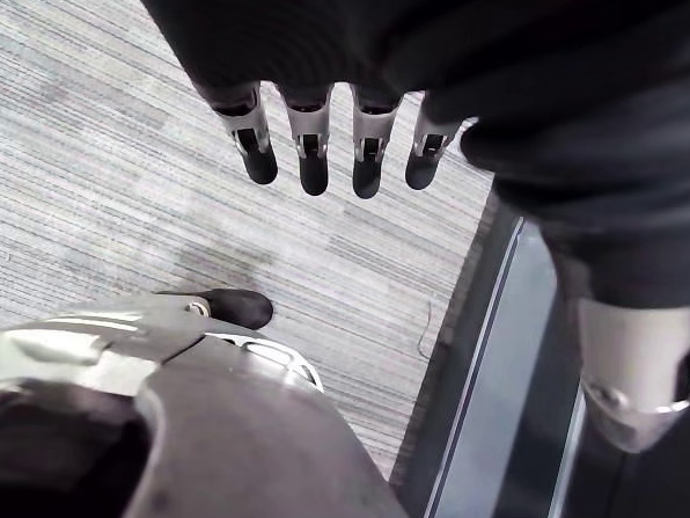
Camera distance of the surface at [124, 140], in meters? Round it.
The surface at [124, 140] sits about 0.55 meters away.
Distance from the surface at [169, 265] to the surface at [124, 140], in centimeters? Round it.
Somewhere around 20 centimeters.
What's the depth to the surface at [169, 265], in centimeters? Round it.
Looks like 55 centimeters.
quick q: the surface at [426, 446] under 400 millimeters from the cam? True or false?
False.
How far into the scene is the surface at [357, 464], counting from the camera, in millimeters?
Maybe 126 millimeters.
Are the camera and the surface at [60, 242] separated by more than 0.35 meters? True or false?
True.
